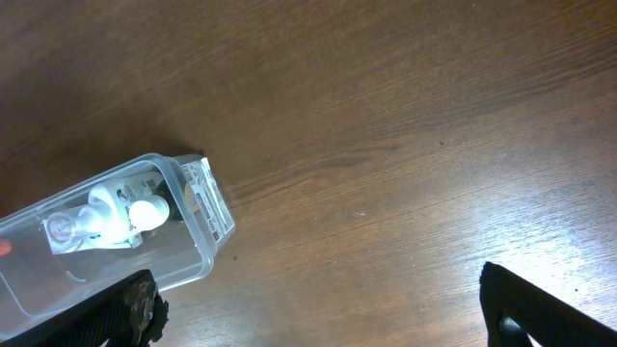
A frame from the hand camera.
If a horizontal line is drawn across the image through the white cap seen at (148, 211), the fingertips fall below it.
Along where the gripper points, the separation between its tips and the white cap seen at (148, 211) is 172 mm.
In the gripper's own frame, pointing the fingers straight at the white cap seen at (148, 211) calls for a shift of 145 mm left and 80 mm down.
